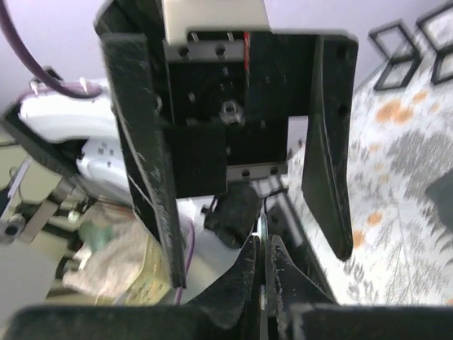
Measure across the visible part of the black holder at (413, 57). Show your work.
Physical span ≈ 10.5 cm
Edge pixels: (393, 23), (399, 88)
Apparent span = √((399 − 393)² + (88 − 23)²) = 65 px
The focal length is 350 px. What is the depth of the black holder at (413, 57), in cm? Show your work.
Distance from the camera = focal length × physical span ÷ apparent span = 350 × 10.5 ÷ 65 = 56.5 cm
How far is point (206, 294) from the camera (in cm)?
8.6
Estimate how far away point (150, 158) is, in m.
0.168
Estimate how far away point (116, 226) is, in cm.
89.6
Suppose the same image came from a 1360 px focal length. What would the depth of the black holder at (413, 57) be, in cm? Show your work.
Distance from the camera = focal length × physical span ÷ apparent span = 1360 × 10.5 ÷ 65 = 219.7 cm
